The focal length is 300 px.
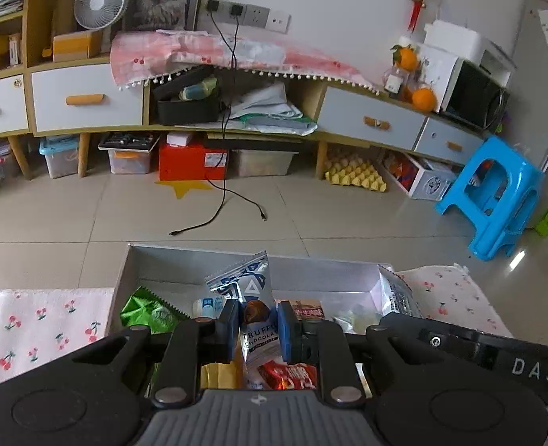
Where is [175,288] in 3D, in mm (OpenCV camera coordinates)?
(-85, 56, 243)

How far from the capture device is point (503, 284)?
3.112 ft

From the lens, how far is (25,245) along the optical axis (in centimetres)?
58.9

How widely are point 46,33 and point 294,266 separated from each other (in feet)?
3.295

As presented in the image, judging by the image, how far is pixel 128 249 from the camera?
211mm

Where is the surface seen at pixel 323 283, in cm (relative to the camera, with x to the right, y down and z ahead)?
(4.8, 5.8, 28.1)

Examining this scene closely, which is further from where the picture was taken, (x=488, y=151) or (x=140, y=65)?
(x=488, y=151)

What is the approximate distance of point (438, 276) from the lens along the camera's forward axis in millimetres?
348

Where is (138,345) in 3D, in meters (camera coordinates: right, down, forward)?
(-0.041, 0.037, 0.078)

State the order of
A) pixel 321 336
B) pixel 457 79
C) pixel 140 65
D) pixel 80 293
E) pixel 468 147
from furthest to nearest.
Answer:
1. pixel 468 147
2. pixel 457 79
3. pixel 140 65
4. pixel 80 293
5. pixel 321 336

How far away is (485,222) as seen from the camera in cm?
98.9

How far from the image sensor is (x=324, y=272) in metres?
0.273

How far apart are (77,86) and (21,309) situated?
28.44 inches

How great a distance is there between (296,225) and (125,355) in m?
0.834

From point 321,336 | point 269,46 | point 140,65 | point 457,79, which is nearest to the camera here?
point 321,336

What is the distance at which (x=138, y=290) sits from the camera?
0.180m

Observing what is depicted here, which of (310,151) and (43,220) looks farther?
(310,151)

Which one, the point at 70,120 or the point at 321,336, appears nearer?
the point at 321,336

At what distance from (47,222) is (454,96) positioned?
4.854 feet

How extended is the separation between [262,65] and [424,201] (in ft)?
3.085

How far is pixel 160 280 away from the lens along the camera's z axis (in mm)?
239

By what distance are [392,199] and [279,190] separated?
50.4 cm

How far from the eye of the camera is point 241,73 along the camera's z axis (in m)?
0.894
